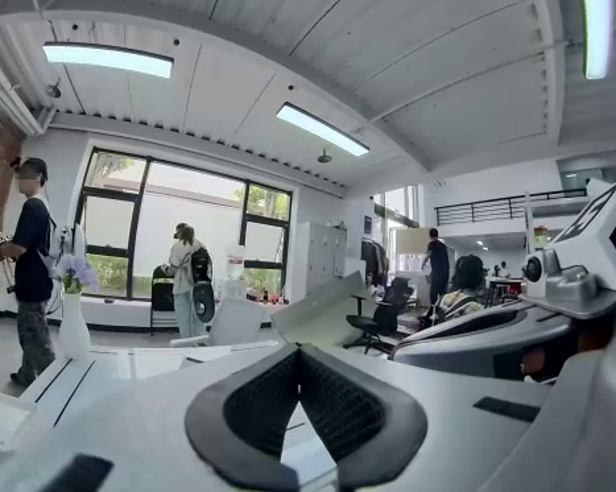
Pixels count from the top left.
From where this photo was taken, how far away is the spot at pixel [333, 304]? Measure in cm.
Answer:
328.0
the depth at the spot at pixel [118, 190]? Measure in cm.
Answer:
220.6
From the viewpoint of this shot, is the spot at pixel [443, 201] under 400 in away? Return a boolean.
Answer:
True
